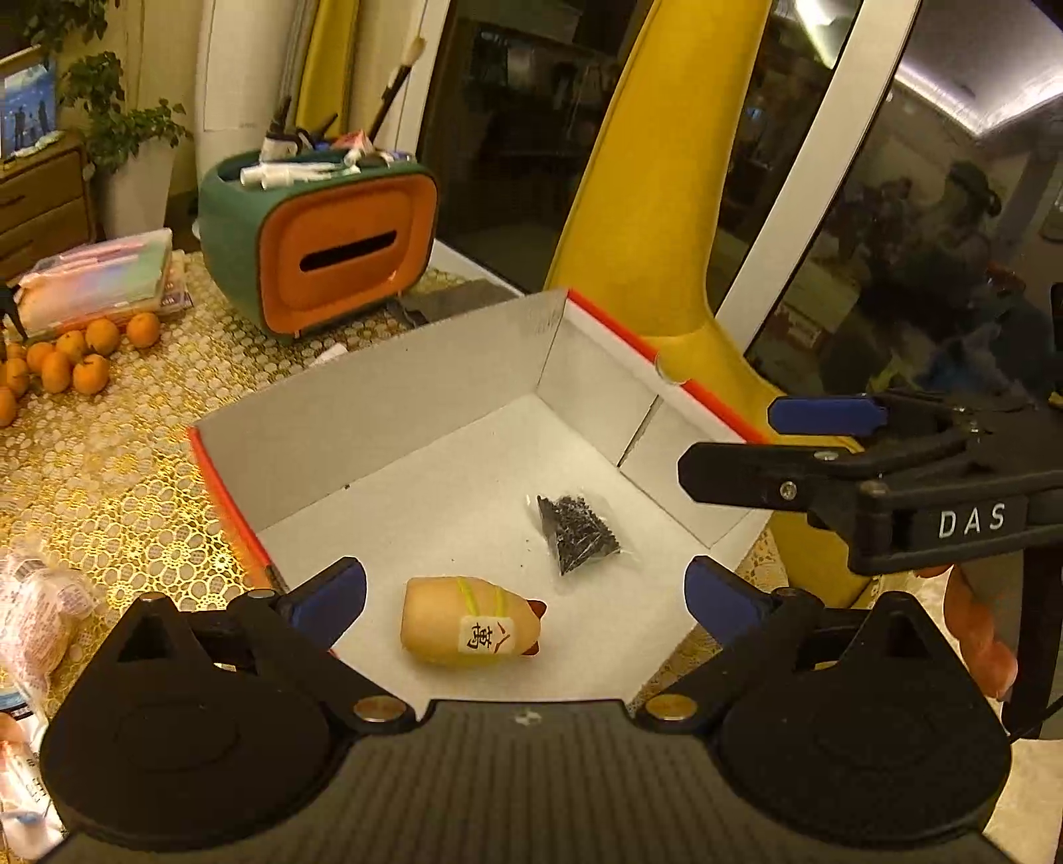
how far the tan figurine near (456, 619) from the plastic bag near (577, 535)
118 millimeters.
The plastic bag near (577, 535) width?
41 millimeters.
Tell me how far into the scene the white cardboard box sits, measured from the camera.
354 millimeters.
